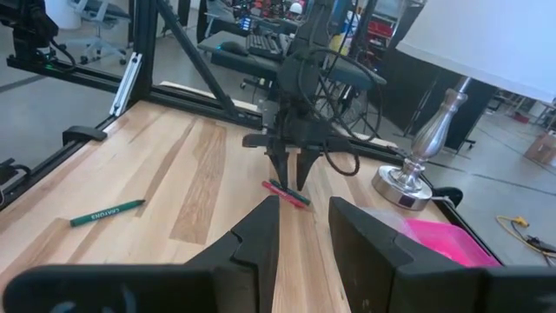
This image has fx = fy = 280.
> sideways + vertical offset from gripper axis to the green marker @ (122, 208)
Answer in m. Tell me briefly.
Shift 0.217 meters left and 0.136 meters down.
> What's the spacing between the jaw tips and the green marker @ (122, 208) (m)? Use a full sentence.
Measured at the fingertips, my distance to the green marker @ (122, 208) is 0.342 meters.
